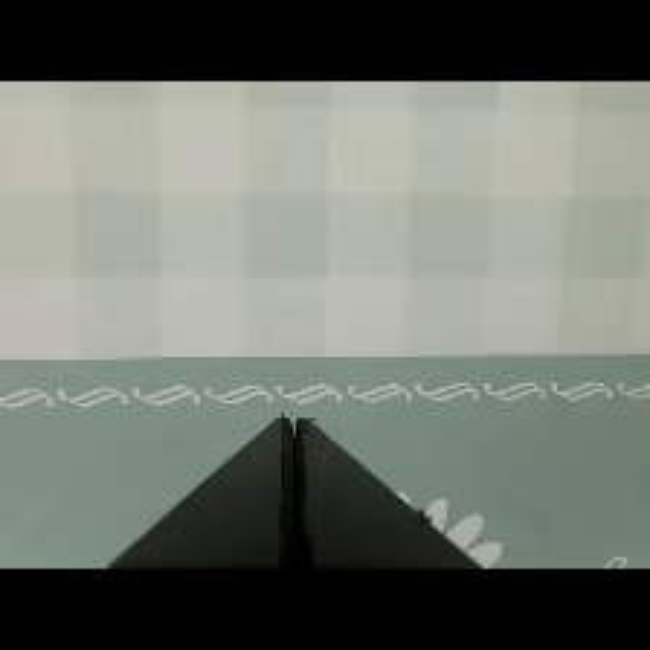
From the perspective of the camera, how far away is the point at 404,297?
0.343 metres

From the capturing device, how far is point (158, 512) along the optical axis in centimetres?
35.1

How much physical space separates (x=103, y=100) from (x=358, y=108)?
11.7cm

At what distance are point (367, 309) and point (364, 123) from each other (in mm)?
88

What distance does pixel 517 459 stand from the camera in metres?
0.360

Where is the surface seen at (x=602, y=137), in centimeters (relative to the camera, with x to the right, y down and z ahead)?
(14.4, -9.6, 33.6)

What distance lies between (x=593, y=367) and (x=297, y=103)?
0.198 m

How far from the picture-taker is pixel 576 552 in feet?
1.218

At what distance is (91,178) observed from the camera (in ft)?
1.059

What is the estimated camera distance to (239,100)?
1.056 ft

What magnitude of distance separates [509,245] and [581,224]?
0.037 metres

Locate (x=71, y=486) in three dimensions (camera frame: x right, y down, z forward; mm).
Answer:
(-115, 75, 346)

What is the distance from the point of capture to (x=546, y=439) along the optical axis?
0.360 meters

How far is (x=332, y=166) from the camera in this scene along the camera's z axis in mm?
330

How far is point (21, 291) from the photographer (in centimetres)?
32.9

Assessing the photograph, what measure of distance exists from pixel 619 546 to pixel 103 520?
27.1cm

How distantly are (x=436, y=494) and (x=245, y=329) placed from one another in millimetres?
131

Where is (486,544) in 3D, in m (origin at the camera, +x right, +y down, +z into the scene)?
(0.096, 0.110, 0.367)
